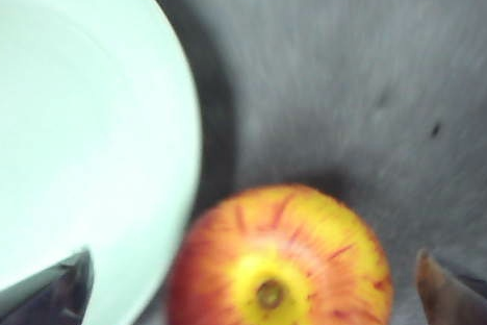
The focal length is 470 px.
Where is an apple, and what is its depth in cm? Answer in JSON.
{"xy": [281, 293], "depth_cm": 12.9}
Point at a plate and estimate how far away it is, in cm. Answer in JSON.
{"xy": [60, 131], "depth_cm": 20.4}
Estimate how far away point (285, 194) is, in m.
0.141
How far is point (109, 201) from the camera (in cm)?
19.9
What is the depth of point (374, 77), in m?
0.201
